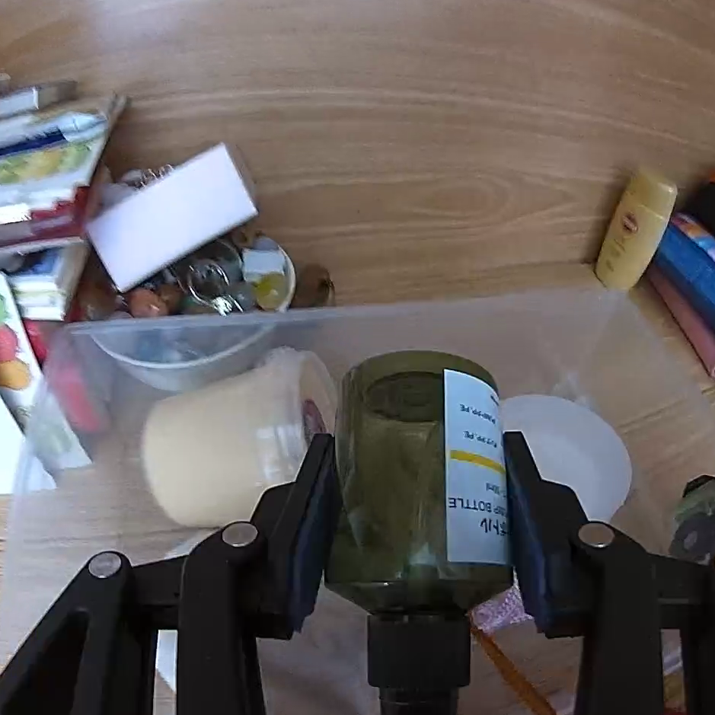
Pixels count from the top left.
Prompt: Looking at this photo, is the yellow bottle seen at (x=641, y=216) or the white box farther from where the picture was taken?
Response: the yellow bottle

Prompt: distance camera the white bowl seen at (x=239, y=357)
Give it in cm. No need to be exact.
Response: 18 cm

